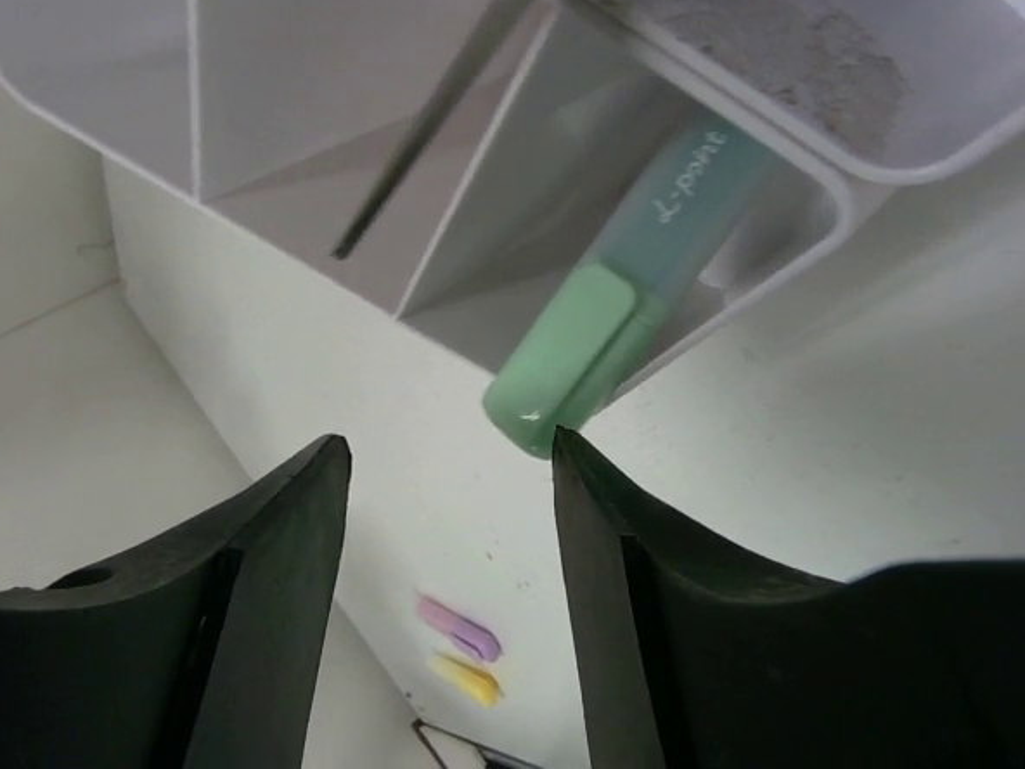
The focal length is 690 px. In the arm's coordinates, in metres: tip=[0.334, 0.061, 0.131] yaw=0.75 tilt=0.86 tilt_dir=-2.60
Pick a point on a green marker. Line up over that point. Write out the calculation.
Green marker: pixel (608, 333)
Spot straight below the gripper: (497, 415)
Offset right in the image: about 0.013 m
Offset up in the image: about 0.021 m
Image right, in the arm's axes = (cos(yaw), sin(yaw)) = (cos(0.75), sin(0.75)) = (0.732, 0.682)
Image up, in the arm's axes = (-sin(yaw), cos(yaw)) = (-0.682, 0.732)
Move = offset right * image right + offset up * image up = 0.013 * (0.732, 0.682) + 0.021 * (-0.682, 0.732) = (-0.005, 0.024) m
Goal = tip + move = (0.334, 0.061) + (-0.005, 0.024) = (0.329, 0.085) m
Length of the move = sqrt((-0.005)^2 + 0.024^2) = 0.025 m
Lined up to begin with (within 0.02 m)? 0.025 >= 0.02, so no
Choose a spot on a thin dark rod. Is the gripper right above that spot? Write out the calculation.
Thin dark rod: pixel (438, 111)
Spot straight below the gripper: (497, 415)
Offset right in the image: about 0.017 m, ignoring height (the point only appears left of the landing spot because of the viewpoint)
Offset up in the image: about 0.083 m
Image right, in the arm's axes = (cos(yaw), sin(yaw)) = (cos(0.75), sin(0.75)) = (0.732, 0.682)
Image up, in the arm's axes = (-sin(yaw), cos(yaw)) = (-0.682, 0.732)
Move = offset right * image right + offset up * image up = 0.017 * (0.732, 0.682) + 0.083 * (-0.682, 0.732) = (-0.044, 0.072) m
Goal = tip + move = (0.334, 0.061) + (-0.044, 0.072) = (0.290, 0.133) m
Length of the move = sqrt((-0.044)^2 + 0.072^2) = 0.084 m
Lined up (within 0.02 m)? 0.084 >= 0.02, so no
